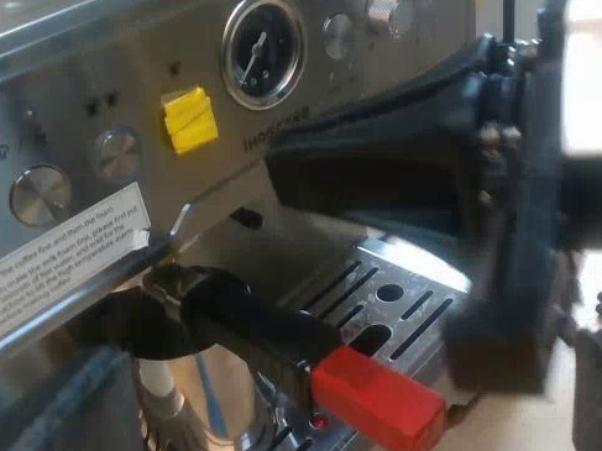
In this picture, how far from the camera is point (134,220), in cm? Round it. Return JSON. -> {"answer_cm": 27}
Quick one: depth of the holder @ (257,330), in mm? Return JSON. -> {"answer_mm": 290}
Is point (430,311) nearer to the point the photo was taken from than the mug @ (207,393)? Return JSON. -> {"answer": false}
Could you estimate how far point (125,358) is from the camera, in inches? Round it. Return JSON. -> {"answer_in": 5}
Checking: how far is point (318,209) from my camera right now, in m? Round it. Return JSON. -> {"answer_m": 0.23}
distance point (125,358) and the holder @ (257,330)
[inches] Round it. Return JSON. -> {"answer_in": 7}
